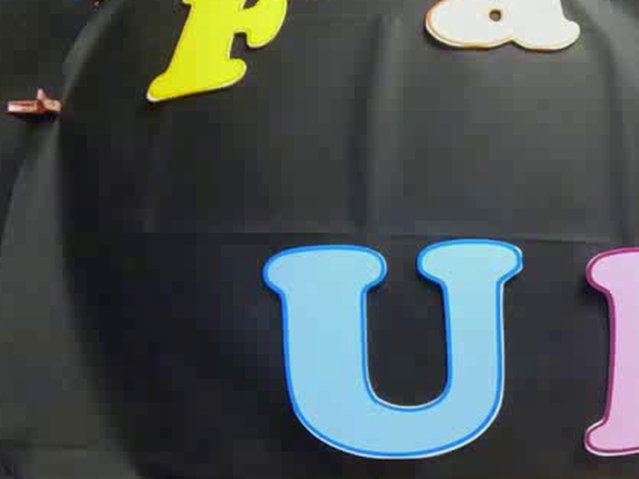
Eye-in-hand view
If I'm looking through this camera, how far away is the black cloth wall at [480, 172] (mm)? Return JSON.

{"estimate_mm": 569}

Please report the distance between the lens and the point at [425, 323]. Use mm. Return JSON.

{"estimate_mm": 552}

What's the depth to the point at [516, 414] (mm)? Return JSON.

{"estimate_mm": 519}

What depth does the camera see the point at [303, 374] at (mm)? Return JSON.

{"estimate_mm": 587}

